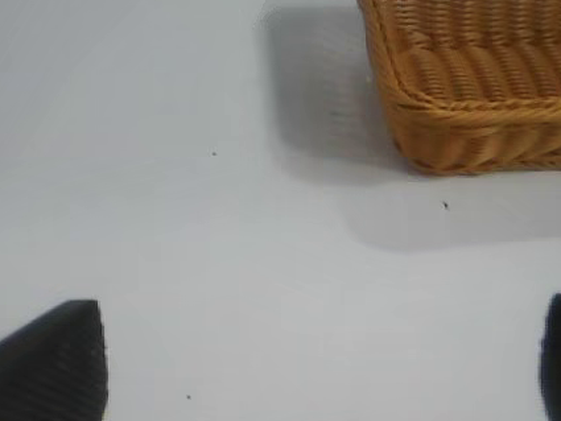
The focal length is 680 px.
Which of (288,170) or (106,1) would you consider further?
(106,1)

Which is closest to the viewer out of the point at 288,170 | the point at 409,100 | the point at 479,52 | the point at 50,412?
the point at 50,412

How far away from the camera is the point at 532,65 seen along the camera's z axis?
1.739 ft

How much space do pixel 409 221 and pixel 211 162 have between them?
0.469 feet

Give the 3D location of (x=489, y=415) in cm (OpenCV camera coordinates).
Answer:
(11.5, 11.3, 37.0)

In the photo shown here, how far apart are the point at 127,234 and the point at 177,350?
89 mm

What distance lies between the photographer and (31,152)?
0.483 meters

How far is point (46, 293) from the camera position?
0.416 metres

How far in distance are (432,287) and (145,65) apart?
285 millimetres

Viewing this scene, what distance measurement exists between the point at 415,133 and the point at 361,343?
0.134 meters

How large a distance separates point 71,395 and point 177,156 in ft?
1.240

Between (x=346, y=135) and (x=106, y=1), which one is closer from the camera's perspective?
(x=346, y=135)

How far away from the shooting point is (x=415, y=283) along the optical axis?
1.379 feet

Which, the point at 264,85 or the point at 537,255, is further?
the point at 264,85

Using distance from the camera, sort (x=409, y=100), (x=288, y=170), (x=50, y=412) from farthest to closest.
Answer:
(x=288, y=170)
(x=409, y=100)
(x=50, y=412)

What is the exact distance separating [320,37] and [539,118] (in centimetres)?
23.2

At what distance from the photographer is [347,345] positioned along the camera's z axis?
39.5 centimetres

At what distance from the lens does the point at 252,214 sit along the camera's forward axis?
0.452m

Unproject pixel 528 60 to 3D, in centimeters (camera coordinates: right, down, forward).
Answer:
(19.8, -12.1, 53.3)

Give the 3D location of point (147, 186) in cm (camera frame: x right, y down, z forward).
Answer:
(-8.9, -1.6, 46.6)

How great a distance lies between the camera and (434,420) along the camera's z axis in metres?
0.368

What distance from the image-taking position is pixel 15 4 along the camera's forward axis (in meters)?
0.586

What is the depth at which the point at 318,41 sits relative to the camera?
1.854 ft
